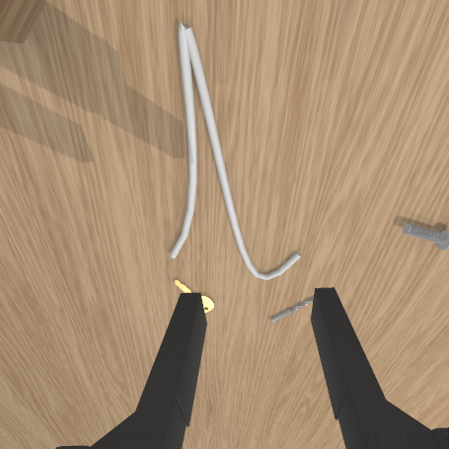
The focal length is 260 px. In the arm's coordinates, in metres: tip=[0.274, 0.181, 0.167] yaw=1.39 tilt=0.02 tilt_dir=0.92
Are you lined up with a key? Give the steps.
Key: pixel (206, 297)
Where the gripper would land: (252, 209)
Gap right in the image ~ -0.043 m
Gap up in the image ~ -0.081 m
Image right, in the arm's axes = (cos(yaw), sin(yaw)) = (cos(1.39), sin(1.39)) = (0.180, 0.984)
Image up, in the arm's axes = (-sin(yaw), cos(yaw)) = (-0.984, 0.180)
Move = gap right * image right + gap up * image up = -0.043 * (0.180, 0.984) + (-0.081) * (-0.984, 0.180) = (0.072, -0.057) m
Goal = tip + move = (0.274, 0.181) + (0.072, -0.057) = (0.346, 0.124) m
Distance to move = sqrt(0.072**2 + (-0.057)**2) = 0.092 m
Lined up (within 0.02 m)? 0.092 >= 0.02, so no
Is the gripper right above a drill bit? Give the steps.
Drill bit: pixel (290, 310)
Where the gripper would land: (252, 209)
Gap right in the image ~ 0.032 m
Gap up in the image ~ -0.103 m
Image right, in the arm's axes = (cos(yaw), sin(yaw)) = (cos(1.39), sin(1.39)) = (0.180, 0.984)
Image up, in the arm's axes = (-sin(yaw), cos(yaw)) = (-0.984, 0.180)
Move = gap right * image right + gap up * image up = 0.032 * (0.180, 0.984) + (-0.103) * (-0.984, 0.180) = (0.107, 0.013) m
Goal = tip + move = (0.274, 0.181) + (0.107, 0.013) = (0.381, 0.194) m
Distance to move = sqrt(0.107**2 + 0.013**2) = 0.108 m
Lined up (within 0.02 m)? 0.108 >= 0.02, so no
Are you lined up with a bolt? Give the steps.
Bolt: pixel (440, 239)
Where the gripper would land: (252, 209)
Gap right in the image ~ 0.141 m
Gap up in the image ~ -0.025 m
Image right, in the arm's axes = (cos(yaw), sin(yaw)) = (cos(1.39), sin(1.39)) = (0.180, 0.984)
Image up, in the arm's axes = (-sin(yaw), cos(yaw)) = (-0.984, 0.180)
Move = gap right * image right + gap up * image up = 0.141 * (0.180, 0.984) + (-0.025) * (-0.984, 0.180) = (0.050, 0.134) m
Goal = tip + move = (0.274, 0.181) + (0.050, 0.134) = (0.324, 0.315) m
Distance to move = sqrt(0.050**2 + 0.134**2) = 0.143 m
Lined up (within 0.02 m)? 0.143 >= 0.02, so no
